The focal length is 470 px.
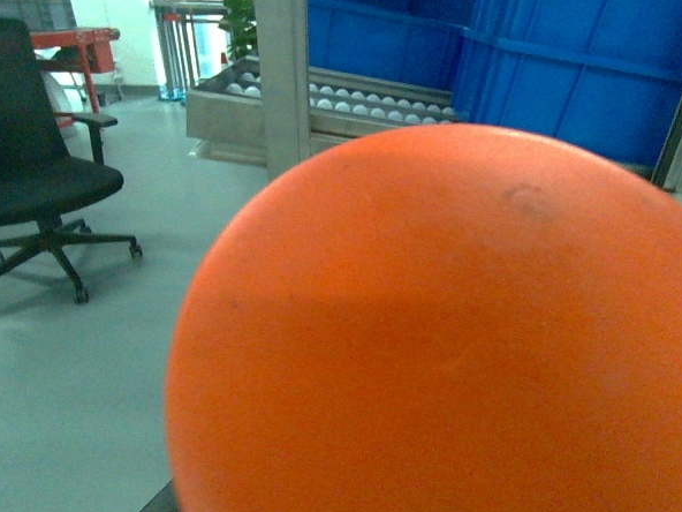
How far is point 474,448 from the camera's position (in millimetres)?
56

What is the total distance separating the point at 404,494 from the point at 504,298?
0.091 feet

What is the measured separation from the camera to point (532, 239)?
2.53 inches

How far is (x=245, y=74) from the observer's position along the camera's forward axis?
1.08 m

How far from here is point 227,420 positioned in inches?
2.41

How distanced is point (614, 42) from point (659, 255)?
32.88 inches

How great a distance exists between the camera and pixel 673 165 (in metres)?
0.72

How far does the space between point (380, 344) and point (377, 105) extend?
1027 mm

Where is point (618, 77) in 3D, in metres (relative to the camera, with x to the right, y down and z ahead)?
(0.450, -0.290, 0.741)

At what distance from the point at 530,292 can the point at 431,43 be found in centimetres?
125.5

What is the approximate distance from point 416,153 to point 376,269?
0.072 feet

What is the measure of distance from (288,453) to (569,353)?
0.04 metres

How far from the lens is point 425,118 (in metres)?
1.00

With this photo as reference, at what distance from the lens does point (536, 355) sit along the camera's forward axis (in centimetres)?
5.8

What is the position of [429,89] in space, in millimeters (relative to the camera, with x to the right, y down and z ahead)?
(223, -423, 1178)

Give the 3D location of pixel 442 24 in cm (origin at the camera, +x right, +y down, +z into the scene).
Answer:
(25.0, -56.9, 114.2)

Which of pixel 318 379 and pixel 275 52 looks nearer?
pixel 318 379

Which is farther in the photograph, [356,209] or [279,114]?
[279,114]

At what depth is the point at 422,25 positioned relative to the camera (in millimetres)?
1143

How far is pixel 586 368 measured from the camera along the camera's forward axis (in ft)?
0.19

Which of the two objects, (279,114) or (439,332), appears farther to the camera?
(279,114)
